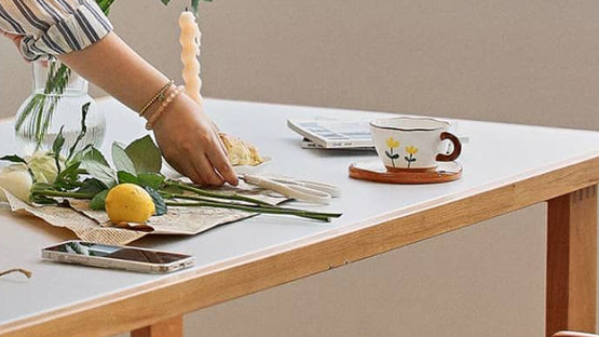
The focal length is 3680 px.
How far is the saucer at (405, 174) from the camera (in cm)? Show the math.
Edges: (348, 171), (461, 175)
Real size across the view ≈ 14.0 cm
Size in pixels = √((461 - 348)² + (175 - 171)²) = 113 px
Distance = focal length · real size / size in pixels = 3680 · 14.0 / 113 = 455.9 cm
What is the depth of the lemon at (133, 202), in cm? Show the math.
Edges: (104, 206), (156, 206)
Real size across the view ≈ 5.6 cm
Size in pixels = 156 - 104 = 52 px
Distance = focal length · real size / size in pixels = 3680 · 5.6 / 52 = 396.3 cm
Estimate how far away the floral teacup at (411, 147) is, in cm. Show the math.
Edges: (373, 143), (461, 143)
Real size across the view ≈ 10.9 cm
Size in pixels = 461 - 373 = 88 px
Distance = focal length · real size / size in pixels = 3680 · 10.9 / 88 = 455.8 cm
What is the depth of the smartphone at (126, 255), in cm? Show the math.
Edges: (42, 250), (191, 265)
Real size across the view ≈ 14.9 cm
Size in pixels = √((191 - 42)² + (265 - 250)²) = 150 px
Distance = focal length · real size / size in pixels = 3680 · 14.9 / 150 = 365.5 cm
